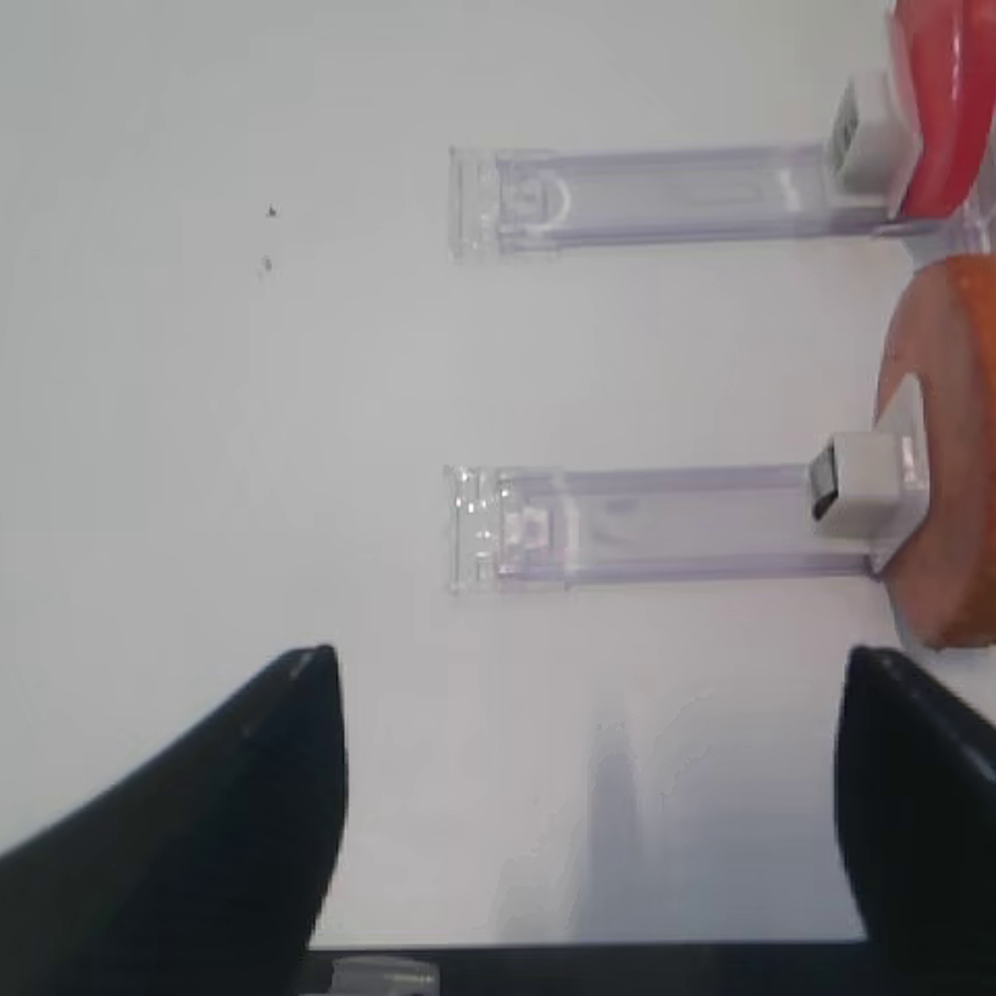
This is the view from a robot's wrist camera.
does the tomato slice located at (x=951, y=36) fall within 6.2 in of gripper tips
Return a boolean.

False

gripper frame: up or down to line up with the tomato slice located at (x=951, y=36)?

Up

